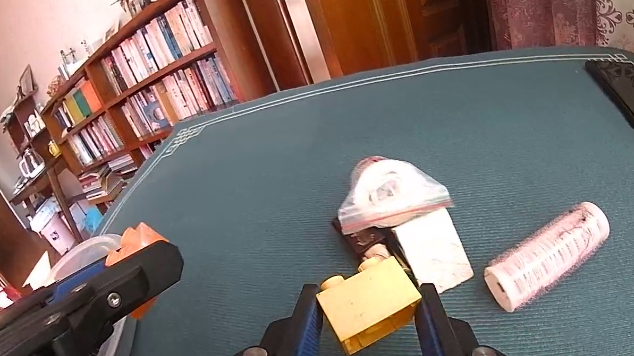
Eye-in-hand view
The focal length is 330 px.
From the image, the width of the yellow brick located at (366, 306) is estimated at 0.031 meters.
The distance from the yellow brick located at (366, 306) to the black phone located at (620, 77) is 0.373 meters.
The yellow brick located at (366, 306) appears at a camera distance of 0.107 meters.
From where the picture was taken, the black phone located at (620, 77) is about 0.261 meters away.
